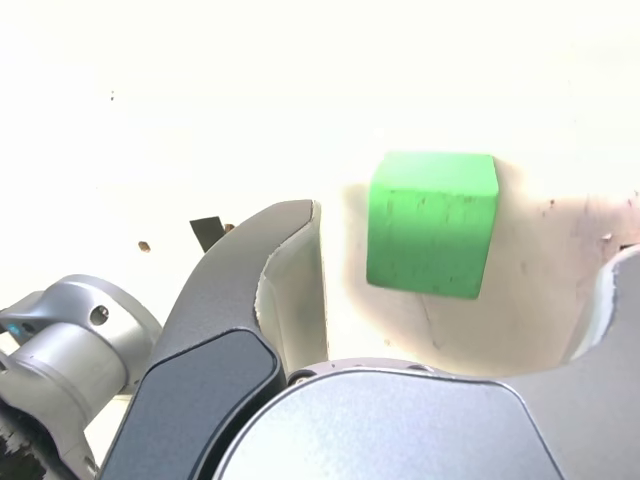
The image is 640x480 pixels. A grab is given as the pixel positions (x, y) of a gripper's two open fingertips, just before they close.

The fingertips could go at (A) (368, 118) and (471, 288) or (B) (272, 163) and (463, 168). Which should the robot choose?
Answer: A

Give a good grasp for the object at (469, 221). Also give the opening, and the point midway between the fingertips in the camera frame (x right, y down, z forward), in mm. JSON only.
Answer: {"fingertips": [[353, 198], [515, 215]], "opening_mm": 61, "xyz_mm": [44, -13, 153]}

